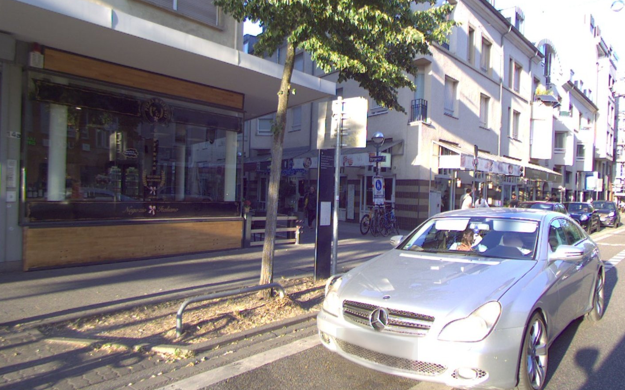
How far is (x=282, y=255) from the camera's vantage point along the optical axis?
390 inches

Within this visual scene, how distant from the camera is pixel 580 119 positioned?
38.4 meters

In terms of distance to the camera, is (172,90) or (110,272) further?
(172,90)

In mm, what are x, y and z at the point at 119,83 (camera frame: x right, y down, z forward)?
(-3663, -2038, 8308)

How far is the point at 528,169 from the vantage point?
76.6 ft

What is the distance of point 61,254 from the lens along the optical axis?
25.0ft

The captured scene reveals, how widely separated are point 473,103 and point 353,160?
6785 millimetres

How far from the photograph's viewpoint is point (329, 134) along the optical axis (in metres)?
7.07

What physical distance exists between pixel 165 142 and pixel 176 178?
1.49 metres

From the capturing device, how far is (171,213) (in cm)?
915

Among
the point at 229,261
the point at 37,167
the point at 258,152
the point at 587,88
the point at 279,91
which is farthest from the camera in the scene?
the point at 587,88

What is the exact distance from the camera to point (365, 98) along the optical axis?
6.63 metres

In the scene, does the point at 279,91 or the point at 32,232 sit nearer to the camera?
the point at 279,91

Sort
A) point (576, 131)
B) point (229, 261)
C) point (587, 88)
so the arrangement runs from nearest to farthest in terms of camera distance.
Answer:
point (229, 261), point (576, 131), point (587, 88)

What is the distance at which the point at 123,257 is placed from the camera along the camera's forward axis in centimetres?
841

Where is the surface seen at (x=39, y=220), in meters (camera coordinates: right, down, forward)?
(-4.56, 0.41, 7.35)

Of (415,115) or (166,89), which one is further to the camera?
(415,115)

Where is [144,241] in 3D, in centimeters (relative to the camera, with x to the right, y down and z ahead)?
(-333, 89, 872)

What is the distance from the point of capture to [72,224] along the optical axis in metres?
7.68

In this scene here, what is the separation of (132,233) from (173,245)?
3.04 ft

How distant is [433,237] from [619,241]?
13665mm

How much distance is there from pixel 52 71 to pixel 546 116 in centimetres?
2887

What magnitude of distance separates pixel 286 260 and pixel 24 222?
4.80 metres
